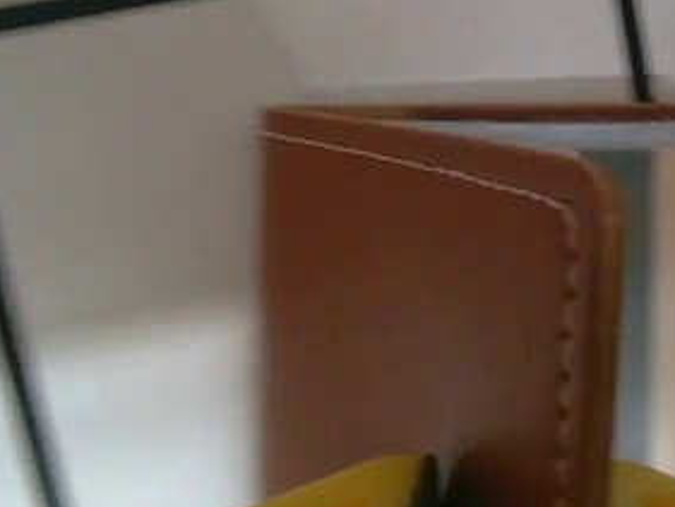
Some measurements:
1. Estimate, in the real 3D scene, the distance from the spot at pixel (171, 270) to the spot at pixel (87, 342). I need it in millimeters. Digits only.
15
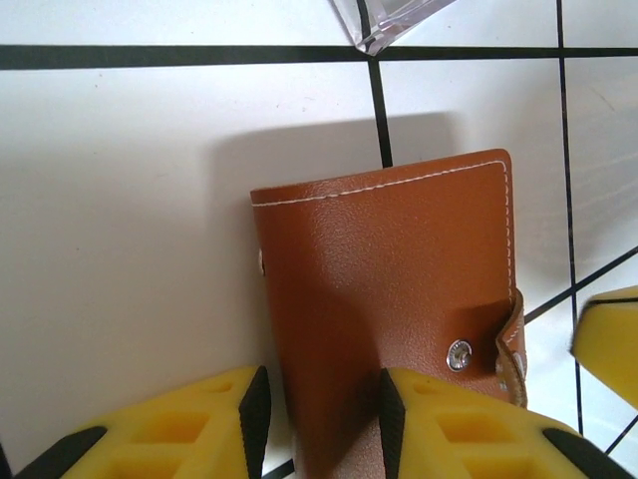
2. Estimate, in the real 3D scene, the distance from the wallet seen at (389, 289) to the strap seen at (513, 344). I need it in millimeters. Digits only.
46
